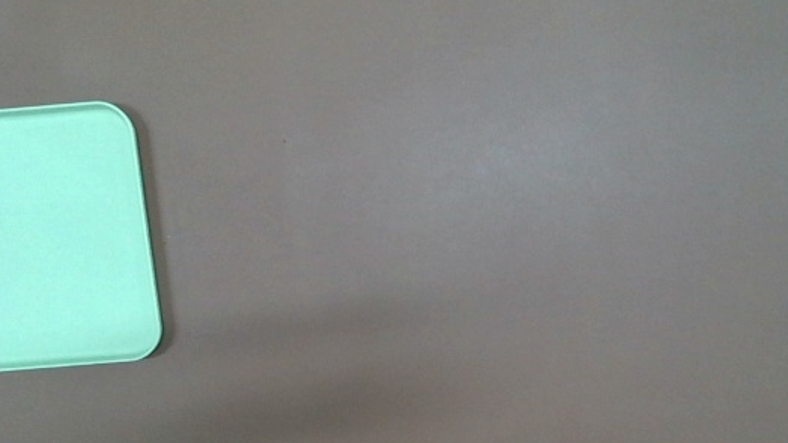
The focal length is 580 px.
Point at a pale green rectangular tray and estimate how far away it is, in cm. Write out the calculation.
Location: (47, 277)
Edges: (30, 108), (51, 366)
Size in pixels = √((51 − 30)² + (366 − 108)²) = 259 px
Actual size ≈ 26.7 cm
Depth = focal length × actual size ÷ size in pixels = 580 × 26.7 ÷ 259 = 59.8 cm
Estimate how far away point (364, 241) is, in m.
0.602
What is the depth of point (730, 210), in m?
0.597
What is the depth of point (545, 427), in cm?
62.7
